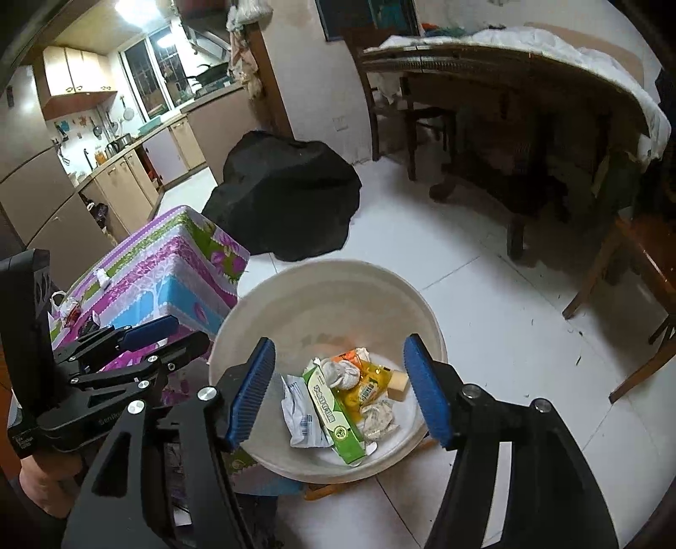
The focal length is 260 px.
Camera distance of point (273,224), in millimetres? Around 1085 mm.
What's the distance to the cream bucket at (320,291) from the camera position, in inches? Around 13.4 in.
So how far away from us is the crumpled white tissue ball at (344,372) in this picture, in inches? Around 14.6 in.
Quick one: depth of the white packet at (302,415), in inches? Around 12.8 in.
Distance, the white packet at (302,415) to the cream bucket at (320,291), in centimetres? Around 17.8 cm.
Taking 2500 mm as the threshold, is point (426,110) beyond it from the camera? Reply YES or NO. NO.
